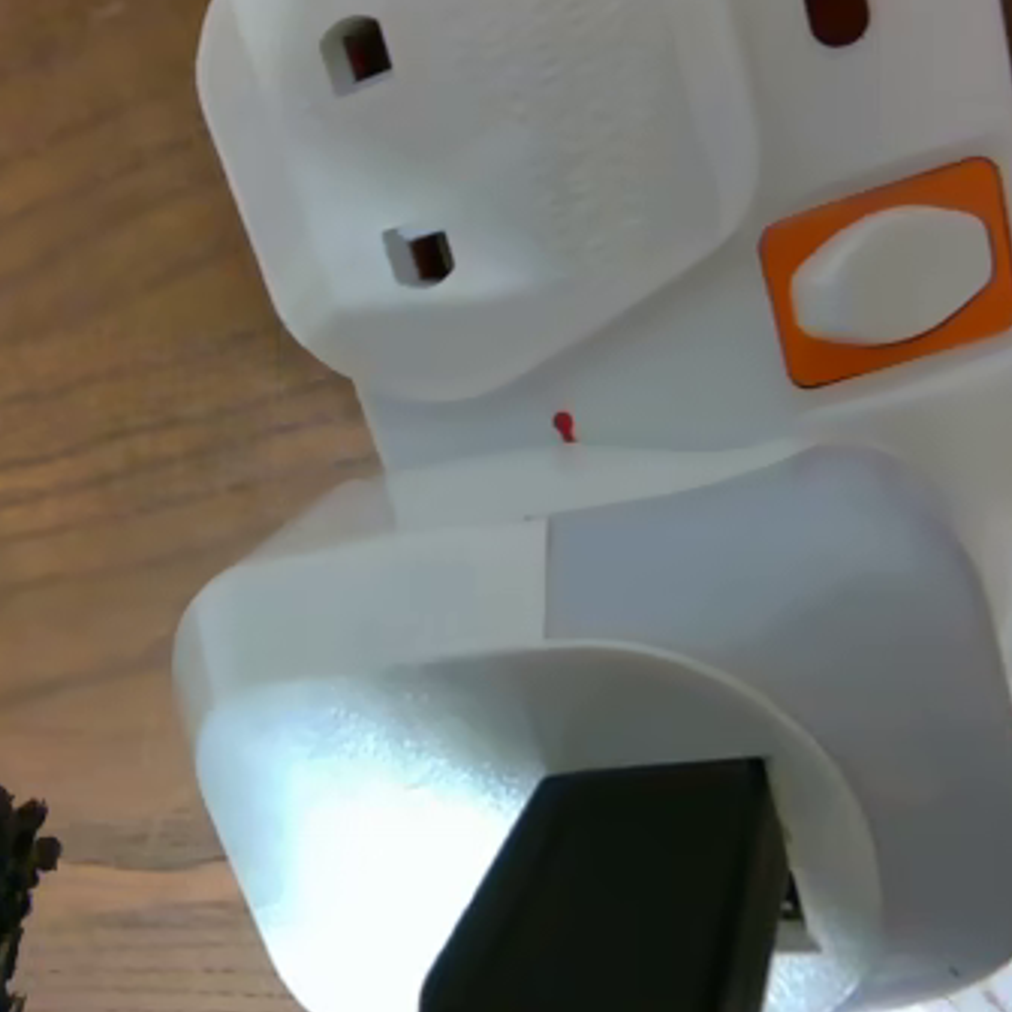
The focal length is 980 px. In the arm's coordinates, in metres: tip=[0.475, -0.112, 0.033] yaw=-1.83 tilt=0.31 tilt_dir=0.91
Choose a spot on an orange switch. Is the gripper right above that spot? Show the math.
Orange switch: at (811, 242)
Spot straight below the gripper: (468, 836)
Gap right in the image ≈ 0.026 m
Gap up in the image ≈ 0.055 m
Image right, in the arm's axes = (cos(yaw), sin(yaw)) = (cos(-1.83), sin(-1.83)) = (-0.256, -0.967)
Image up, in the arm's axes = (-sin(yaw), cos(yaw)) = (0.967, -0.256)
Move = gap right · image right + gap up · image up = 0.026 · (-0.256, -0.967) + 0.055 · (0.967, -0.256) = (0.047, -0.039) m
Target = tip + move = (0.475, -0.112) + (0.047, -0.039) = (0.522, -0.151) m
Distance to move = √(0.047² + (-0.039)²) = 0.061 m
Lined up (within 0.02 m)? 0.061 ≥ 0.02, so no
